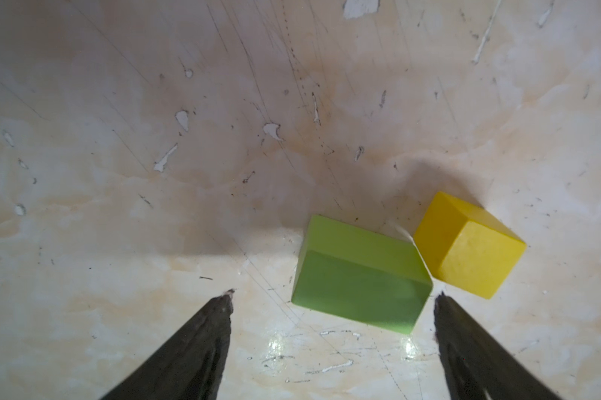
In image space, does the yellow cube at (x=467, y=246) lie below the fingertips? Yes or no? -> no
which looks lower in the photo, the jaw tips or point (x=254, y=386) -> point (x=254, y=386)
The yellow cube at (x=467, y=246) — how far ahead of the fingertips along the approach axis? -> 0.006m
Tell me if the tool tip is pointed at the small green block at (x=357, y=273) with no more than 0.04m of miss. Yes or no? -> yes
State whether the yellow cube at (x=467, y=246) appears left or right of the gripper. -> right
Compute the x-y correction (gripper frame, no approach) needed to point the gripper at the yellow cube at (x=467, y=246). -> 0.050m to the right, 0.025m up
